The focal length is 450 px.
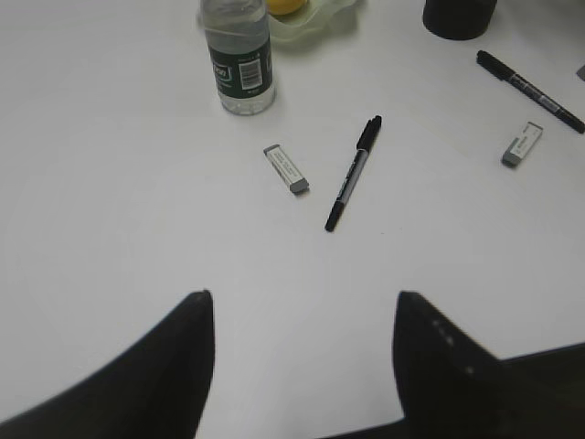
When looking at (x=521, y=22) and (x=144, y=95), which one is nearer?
(x=144, y=95)

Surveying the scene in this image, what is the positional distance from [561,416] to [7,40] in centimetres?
66.3

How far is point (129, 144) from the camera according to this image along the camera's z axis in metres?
0.45

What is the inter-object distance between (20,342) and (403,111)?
0.40 m

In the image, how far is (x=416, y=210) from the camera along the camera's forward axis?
15.57 inches

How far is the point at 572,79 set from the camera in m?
0.48

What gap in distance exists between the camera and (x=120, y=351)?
0.34m

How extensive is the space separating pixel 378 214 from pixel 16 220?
0.32 metres

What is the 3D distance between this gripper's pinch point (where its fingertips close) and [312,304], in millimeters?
236

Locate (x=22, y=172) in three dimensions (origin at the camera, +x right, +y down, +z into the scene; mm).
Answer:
(-258, -30, 434)

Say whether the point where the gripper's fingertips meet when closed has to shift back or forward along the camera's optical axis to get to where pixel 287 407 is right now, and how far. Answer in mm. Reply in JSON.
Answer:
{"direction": "forward", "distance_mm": 190}

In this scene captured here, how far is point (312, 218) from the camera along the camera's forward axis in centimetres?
39.5

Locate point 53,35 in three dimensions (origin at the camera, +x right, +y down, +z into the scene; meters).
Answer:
(-0.293, -0.206, 0.556)

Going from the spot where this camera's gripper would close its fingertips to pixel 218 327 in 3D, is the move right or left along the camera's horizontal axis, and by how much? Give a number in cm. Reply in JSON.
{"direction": "left", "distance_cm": 5.9}

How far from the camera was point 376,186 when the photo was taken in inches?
16.20

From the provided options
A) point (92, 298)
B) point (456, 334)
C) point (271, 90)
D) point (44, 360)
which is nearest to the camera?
point (456, 334)

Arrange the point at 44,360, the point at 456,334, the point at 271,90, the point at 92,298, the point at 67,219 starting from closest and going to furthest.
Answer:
1. the point at 456,334
2. the point at 44,360
3. the point at 92,298
4. the point at 67,219
5. the point at 271,90

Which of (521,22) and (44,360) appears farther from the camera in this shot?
(521,22)

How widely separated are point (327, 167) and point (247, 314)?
15.8 cm

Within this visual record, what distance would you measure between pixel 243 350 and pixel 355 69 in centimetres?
32.4

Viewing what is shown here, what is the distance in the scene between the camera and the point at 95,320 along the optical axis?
13.75 inches

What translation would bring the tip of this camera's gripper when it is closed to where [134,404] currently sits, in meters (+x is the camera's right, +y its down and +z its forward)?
(-0.026, -0.001, -0.051)

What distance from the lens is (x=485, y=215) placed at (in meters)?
0.39

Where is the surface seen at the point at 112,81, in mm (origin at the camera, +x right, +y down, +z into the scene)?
(-200, -135, 503)

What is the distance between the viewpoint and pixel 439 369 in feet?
0.28

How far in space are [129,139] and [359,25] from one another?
0.30 metres

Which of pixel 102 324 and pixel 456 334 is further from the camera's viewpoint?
pixel 102 324
